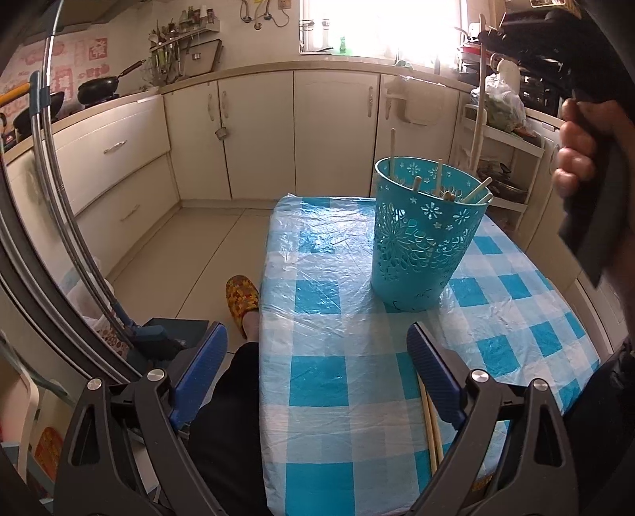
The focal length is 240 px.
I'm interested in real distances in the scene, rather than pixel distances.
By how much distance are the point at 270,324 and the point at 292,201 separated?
0.286 meters

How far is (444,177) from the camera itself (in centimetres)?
26.9

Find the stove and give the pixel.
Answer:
(104, 100)

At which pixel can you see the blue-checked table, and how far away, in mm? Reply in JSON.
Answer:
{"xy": [337, 397], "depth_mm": 202}

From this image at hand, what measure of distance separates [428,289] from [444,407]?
203mm

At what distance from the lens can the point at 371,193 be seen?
115.3cm

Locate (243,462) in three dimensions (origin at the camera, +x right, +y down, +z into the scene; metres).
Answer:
(-0.073, 0.206, 0.173)

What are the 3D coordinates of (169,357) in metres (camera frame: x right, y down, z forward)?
(-0.371, 0.253, 0.501)

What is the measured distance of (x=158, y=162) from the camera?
1.039 metres

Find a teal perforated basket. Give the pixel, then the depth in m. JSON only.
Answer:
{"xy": [420, 238], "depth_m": 0.212}

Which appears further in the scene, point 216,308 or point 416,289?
point 216,308

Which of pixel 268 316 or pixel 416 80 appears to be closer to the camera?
pixel 268 316

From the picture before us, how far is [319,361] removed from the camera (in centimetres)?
23.4

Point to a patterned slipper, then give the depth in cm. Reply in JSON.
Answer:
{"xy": [242, 296], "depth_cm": 69.8}

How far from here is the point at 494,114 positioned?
596 millimetres

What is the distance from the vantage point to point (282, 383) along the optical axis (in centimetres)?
21.2

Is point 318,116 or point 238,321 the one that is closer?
point 238,321

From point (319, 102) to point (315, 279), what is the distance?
90.7 cm

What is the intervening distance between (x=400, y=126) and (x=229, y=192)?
0.935 meters

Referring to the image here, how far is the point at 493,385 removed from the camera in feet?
0.192

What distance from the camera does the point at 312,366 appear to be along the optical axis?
9.02 inches
